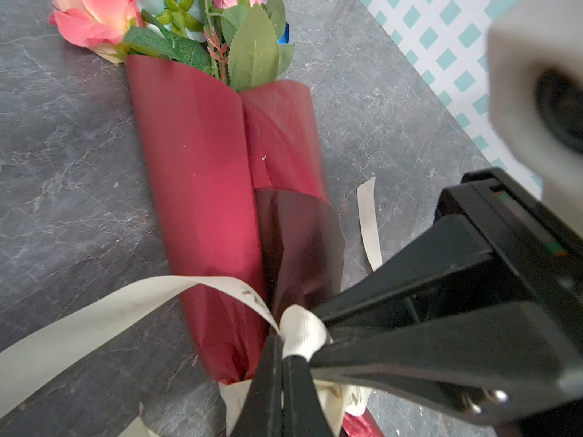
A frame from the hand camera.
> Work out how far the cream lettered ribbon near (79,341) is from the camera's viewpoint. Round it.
0.13 meters
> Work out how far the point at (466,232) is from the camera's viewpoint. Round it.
0.09 meters
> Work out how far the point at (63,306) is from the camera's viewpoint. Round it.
0.14 meters
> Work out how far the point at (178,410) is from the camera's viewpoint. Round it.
0.14 meters
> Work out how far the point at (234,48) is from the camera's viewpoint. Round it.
0.20 meters
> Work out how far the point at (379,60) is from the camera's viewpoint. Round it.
0.47 meters
